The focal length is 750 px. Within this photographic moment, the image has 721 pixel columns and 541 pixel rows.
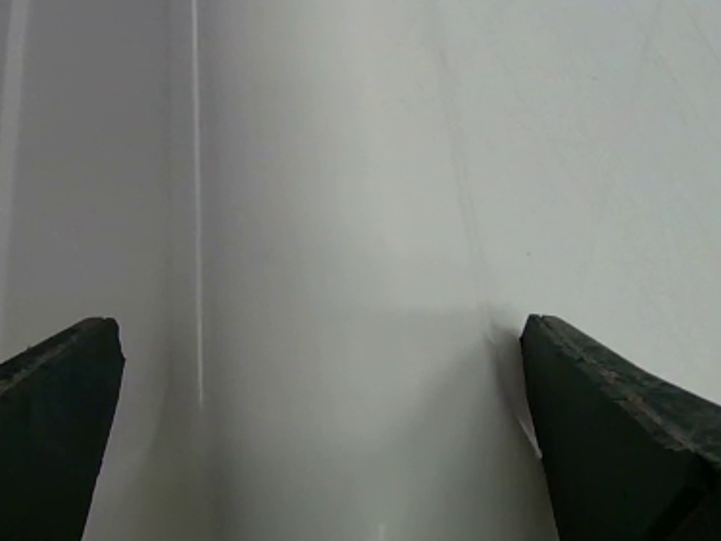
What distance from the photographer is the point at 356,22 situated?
0.480 feet

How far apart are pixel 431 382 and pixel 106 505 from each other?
69 mm

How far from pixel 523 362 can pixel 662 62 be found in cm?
14.2

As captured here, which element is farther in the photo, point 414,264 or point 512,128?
point 512,128

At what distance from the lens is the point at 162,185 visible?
0.15m

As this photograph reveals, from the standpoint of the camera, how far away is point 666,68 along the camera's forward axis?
240 millimetres

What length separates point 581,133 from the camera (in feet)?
0.62

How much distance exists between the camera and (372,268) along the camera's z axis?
0.412ft

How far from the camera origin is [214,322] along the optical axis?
0.12 meters

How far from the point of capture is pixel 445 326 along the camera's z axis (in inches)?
5.25

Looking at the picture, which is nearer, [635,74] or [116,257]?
[116,257]

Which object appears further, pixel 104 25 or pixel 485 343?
pixel 104 25

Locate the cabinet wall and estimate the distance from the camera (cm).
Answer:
[362,160], 13.2 cm

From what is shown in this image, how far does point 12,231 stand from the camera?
0.736 ft

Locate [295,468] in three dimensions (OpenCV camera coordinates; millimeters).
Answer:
(-10, 30, 113)

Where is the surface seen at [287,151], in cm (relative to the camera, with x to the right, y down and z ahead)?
(-1.3, -2.1, 12.9)
